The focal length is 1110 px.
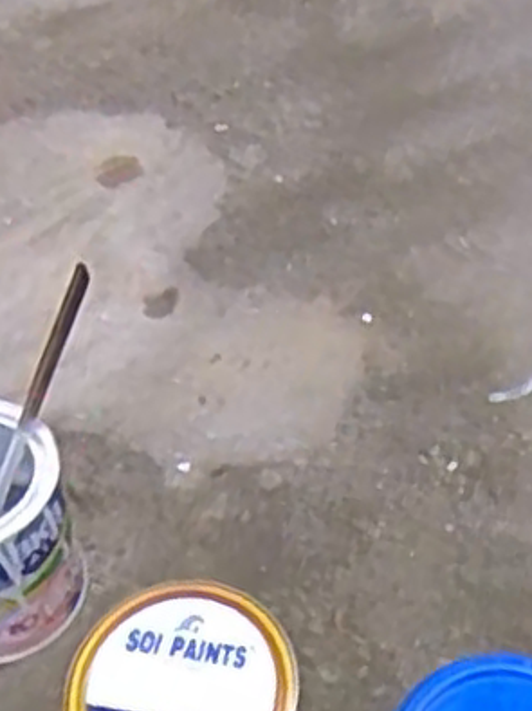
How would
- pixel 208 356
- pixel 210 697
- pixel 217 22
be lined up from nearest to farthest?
pixel 210 697, pixel 208 356, pixel 217 22

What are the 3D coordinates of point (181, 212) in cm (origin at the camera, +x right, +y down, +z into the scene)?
(-7.0, -12.0, 93.5)

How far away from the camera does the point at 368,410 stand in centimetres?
80.7

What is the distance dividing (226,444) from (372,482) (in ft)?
0.349

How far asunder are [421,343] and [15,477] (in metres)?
0.308

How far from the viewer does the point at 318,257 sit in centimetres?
88.5

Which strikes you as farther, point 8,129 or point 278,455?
point 8,129

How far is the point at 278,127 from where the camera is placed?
3.326 ft

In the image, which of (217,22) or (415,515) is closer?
(415,515)

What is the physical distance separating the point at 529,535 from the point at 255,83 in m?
0.510

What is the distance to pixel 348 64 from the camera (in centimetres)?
102.9

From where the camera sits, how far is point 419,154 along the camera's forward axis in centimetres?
95.5

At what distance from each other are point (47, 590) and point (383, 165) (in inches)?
18.30

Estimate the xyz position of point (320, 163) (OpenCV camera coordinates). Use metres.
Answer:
(0.047, -0.168, 0.961)

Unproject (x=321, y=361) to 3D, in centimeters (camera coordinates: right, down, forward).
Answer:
(4.2, 0.4, 83.3)

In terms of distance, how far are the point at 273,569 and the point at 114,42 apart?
1.886 feet

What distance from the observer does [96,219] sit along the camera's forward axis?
3.077 feet

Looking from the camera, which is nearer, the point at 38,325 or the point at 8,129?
the point at 38,325

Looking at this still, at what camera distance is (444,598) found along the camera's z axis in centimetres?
72.2

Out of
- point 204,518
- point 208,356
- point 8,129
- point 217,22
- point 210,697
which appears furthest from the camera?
point 217,22

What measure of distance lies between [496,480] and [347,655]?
0.532ft

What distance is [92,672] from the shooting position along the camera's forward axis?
0.560 m

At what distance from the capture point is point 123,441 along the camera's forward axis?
79.9cm
